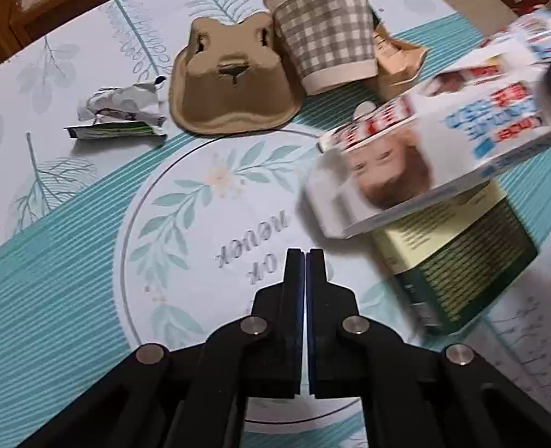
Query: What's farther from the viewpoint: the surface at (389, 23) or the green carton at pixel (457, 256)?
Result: the surface at (389, 23)
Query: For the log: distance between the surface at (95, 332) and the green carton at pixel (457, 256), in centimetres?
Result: 21.3 centimetres
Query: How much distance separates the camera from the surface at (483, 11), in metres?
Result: 1.285 metres
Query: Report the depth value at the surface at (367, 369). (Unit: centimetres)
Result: 6.8 centimetres
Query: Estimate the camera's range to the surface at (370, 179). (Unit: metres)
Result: 0.167 metres
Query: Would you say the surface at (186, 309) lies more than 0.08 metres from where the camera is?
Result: yes
